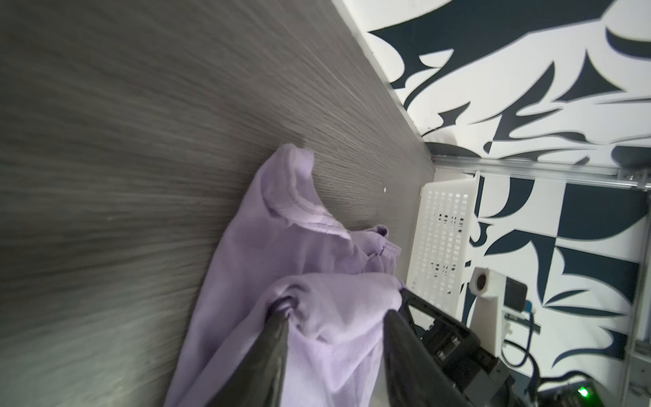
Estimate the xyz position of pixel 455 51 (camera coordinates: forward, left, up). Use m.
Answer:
(0.251, -0.134, 0.148)

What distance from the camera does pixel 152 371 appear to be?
0.322 ft

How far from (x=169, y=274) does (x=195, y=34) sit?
3.73 inches

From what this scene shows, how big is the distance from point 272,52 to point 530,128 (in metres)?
0.479

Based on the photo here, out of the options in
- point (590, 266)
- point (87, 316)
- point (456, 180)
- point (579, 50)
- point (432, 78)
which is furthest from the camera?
point (590, 266)

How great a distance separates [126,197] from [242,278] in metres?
0.059

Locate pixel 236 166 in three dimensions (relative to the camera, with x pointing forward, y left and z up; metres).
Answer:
(0.118, 0.050, 0.014)

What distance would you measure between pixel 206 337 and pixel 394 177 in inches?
11.62

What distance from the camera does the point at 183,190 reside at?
0.098 meters

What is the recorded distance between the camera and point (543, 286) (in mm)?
561

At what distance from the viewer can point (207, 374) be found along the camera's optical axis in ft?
0.326

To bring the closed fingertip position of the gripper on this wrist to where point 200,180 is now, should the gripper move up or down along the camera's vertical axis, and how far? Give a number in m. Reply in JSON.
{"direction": "up", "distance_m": 0.057}

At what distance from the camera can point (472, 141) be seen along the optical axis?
518mm

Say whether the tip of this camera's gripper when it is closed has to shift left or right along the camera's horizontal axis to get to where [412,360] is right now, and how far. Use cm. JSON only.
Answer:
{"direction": "right", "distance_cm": 2.4}

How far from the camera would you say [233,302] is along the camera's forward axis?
0.373 ft

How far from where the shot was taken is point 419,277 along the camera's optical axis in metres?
0.489

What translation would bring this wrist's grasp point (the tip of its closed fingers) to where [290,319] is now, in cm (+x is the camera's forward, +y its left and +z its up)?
(0.8, 1.9, -0.1)

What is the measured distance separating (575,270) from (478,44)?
60.1 cm

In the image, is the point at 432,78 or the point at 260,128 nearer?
the point at 260,128

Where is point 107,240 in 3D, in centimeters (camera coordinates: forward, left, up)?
(8.0, 7.9, -1.5)

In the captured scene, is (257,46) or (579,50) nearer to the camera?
(257,46)

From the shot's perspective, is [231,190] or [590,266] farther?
[590,266]

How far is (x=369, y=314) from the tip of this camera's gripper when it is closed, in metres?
0.041

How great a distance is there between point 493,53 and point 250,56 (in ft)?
0.865

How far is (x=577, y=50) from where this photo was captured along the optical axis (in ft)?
0.733

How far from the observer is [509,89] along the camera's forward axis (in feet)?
1.005

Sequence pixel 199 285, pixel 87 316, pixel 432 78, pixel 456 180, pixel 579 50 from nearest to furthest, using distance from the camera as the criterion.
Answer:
1. pixel 87 316
2. pixel 199 285
3. pixel 579 50
4. pixel 432 78
5. pixel 456 180
